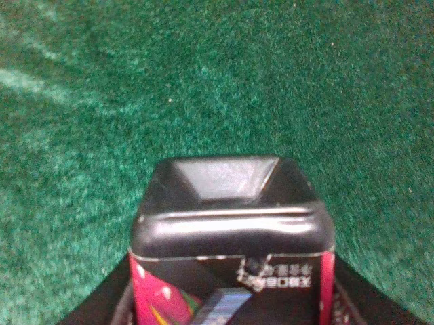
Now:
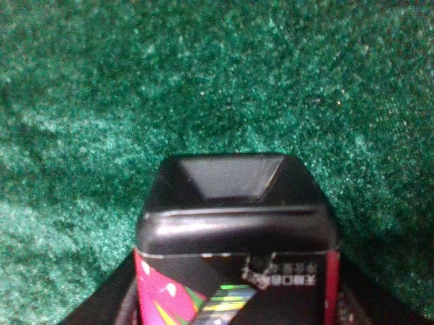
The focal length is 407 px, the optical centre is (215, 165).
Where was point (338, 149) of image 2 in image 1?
[233, 66]
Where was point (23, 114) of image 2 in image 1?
[99, 47]
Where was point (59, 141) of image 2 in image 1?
[114, 60]
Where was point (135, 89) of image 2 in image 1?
[150, 37]
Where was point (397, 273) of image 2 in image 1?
on the gripper
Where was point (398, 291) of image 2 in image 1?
on the gripper
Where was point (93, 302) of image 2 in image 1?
on the gripper
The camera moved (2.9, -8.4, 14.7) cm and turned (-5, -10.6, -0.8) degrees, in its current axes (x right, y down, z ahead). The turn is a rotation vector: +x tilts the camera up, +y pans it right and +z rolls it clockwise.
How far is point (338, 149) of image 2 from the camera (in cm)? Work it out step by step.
Match in image 1: (233, 66)
Lens distortion: small
With the camera's turn undone = (233, 66) rotated by (5, 10.6, 0.8) degrees = (313, 25)
Parallax in y = 25 − 149 = -124 px
Pixels from centre = 25 − 165 = -140 px
Depth = (focal length × move down − pixels from centre × move ahead) ÷ parallax = (407 × (-8.4) − (-140) × 14.7) ÷ (-124) = (-3418.8 − (-2058)) ÷ (-124) = -1360.8 ÷ (-124) = 11.0 cm
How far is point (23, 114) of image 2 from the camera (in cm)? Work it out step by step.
Match in image 1: (99, 47)
Lens distortion: small
With the camera's turn undone = (99, 47) rotated by (5, 10.6, 0.8) degrees = (177, 11)
Parallax in x = 177 − 23 = 154 px
Pixels from centre = 177 − 215 = -38 px
Depth = (focal length × move right − pixels from centre × move ahead) ÷ parallax = (407 × 2.9 − (-38) × 14.7) ÷ 154 = (1180.3 − (-558.6)) ÷ 154 = 1738.9 ÷ 154 = 11.3 cm
